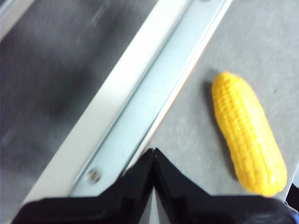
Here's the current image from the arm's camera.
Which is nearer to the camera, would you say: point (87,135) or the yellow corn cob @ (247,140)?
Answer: point (87,135)
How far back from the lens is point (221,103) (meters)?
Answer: 0.223
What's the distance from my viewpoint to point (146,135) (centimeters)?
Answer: 11.2
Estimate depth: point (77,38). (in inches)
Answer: 8.3
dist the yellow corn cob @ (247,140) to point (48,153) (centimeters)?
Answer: 19.2
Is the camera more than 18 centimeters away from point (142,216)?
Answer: no
